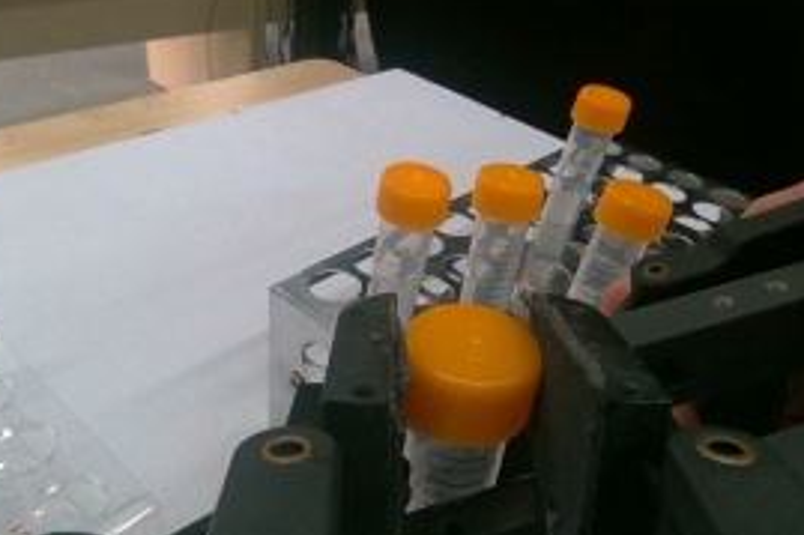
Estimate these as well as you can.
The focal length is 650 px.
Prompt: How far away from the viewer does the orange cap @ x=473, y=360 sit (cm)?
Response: Around 8.9 centimetres

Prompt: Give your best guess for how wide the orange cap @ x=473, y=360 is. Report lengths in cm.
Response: Around 1.8 centimetres

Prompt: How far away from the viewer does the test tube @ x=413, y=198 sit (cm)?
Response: Around 18.2 centimetres

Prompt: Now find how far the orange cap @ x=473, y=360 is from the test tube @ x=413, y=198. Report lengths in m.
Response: Around 0.102 metres

